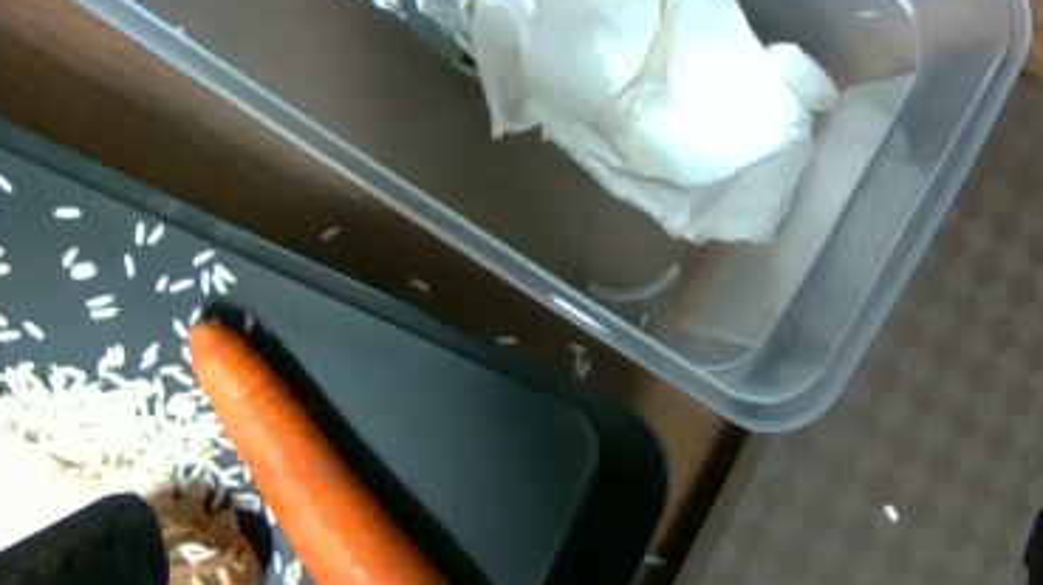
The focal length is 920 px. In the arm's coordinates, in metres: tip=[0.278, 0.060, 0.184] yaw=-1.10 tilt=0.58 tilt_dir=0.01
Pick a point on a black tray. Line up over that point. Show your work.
Black tray: at (459, 422)
Going straight down, the gripper lands at: (422, 364)
Gap right in the image ≈ 0.011 m
Gap up in the image ≈ -0.018 m
Image right, in the arm's axes = (cos(yaw), sin(yaw)) = (cos(-1.10), sin(-1.10)) = (0.454, -0.891)
Image up, in the arm's axes = (-sin(yaw), cos(yaw)) = (0.891, 0.454)
Move = gap right × image right + gap up × image up = 0.011 × (0.454, -0.891) + (-0.018) × (0.891, 0.454) = (-0.011, -0.018) m
Goal = tip + move = (0.278, 0.060) + (-0.011, -0.018) = (0.267, 0.042) m
Length of the move = √((-0.011)² + (-0.018)²) = 0.021 m
Lined up before moving (within 0.02 m)? 0.021 ≥ 0.02, so no
